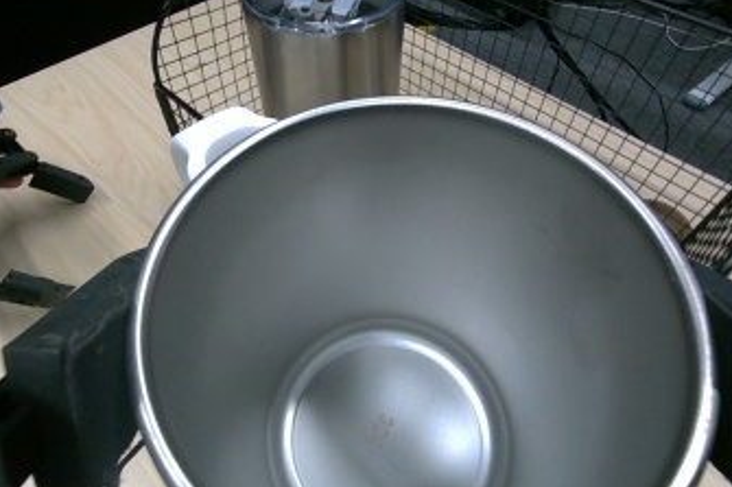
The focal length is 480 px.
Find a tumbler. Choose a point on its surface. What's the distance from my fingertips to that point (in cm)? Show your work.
Where the fingertips would meet: pixel (392, 258), depth: about 11.2 cm
Tumbler: pixel (324, 36), depth: about 22.6 cm
Forward = object depth - fingertip depth = 22.6 - 11.2 = 11.4 cm
Right of the fingertips: about -2.4 cm
Down from the fingertips: about -10.0 cm
Total distance = sqrt(forward^2 + right^2 + down^2) = sqrt(11.4^2 + (-2.4)^2 + (-10.0)^2) = 15.4 cm
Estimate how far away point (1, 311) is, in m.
0.33
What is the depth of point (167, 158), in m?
0.42
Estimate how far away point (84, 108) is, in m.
0.46
